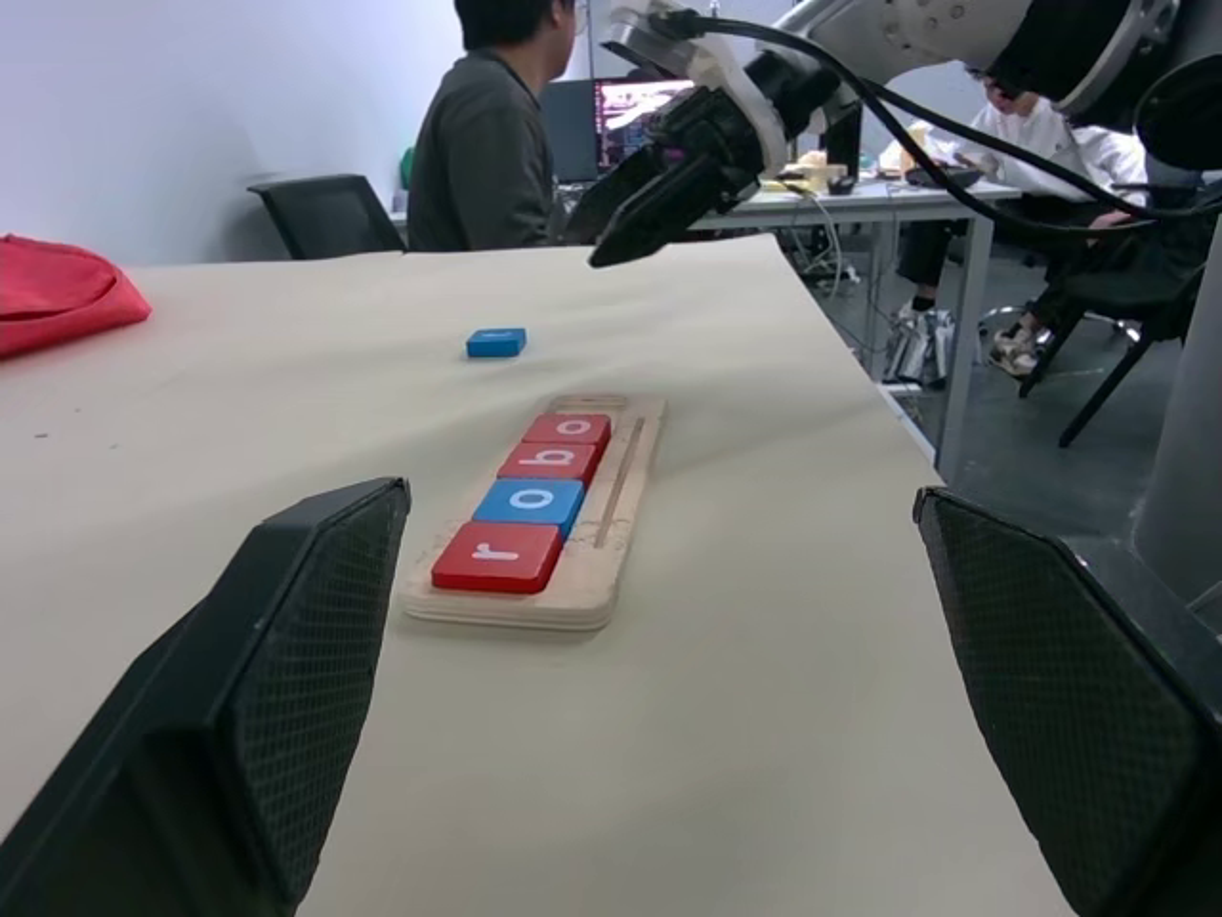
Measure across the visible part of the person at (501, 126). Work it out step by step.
Real span ≈ 16.2 cm
Endpoints: (422, 120), (546, 130)
Span in the image = √((546 - 422)² + (130 - 120)²) = 124 px
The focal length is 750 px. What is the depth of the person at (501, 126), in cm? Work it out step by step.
Depth = focal length · real span / span in the image = 750 · 16.2 / 124 = 98.0 cm
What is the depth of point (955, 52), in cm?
30.5
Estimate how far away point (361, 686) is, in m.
0.082
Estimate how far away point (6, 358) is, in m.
0.473
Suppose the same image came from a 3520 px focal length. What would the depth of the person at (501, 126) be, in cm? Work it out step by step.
Depth = focal length · real span / span in the image = 3520 · 16.2 / 124 = 459.9 cm
